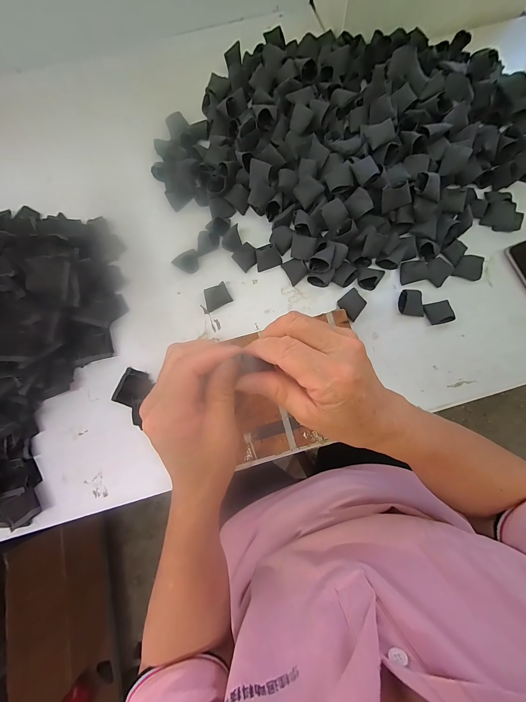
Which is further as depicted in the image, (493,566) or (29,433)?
(29,433)

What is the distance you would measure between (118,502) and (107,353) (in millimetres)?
216

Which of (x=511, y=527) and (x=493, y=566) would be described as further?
(x=511, y=527)

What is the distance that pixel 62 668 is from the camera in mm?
696

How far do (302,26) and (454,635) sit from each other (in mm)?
973

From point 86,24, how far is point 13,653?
1.390 metres

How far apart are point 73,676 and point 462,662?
1.052 metres

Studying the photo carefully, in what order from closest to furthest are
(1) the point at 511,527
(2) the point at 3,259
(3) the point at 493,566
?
(3) the point at 493,566 → (1) the point at 511,527 → (2) the point at 3,259

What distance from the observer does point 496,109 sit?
0.488 metres

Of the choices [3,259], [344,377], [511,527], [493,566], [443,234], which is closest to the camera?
[344,377]

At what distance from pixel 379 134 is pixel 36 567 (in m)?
1.174

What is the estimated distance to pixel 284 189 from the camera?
1.461 ft

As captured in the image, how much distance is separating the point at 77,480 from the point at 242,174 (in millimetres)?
533

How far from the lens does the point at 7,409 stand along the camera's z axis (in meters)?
0.374

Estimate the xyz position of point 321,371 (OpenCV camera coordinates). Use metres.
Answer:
(0.033, 0.012, 0.158)

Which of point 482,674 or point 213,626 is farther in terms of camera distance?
point 213,626

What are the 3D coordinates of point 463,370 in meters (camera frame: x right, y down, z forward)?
(0.303, 0.029, 0.418)

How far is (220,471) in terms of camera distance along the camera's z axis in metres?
0.184

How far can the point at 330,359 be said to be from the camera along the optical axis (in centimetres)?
15.9

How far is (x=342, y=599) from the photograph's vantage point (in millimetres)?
222

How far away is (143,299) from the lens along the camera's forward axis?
45.8 cm

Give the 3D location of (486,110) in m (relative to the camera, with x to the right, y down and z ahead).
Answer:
(0.400, -0.429, 0.496)

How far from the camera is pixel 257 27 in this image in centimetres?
57.9
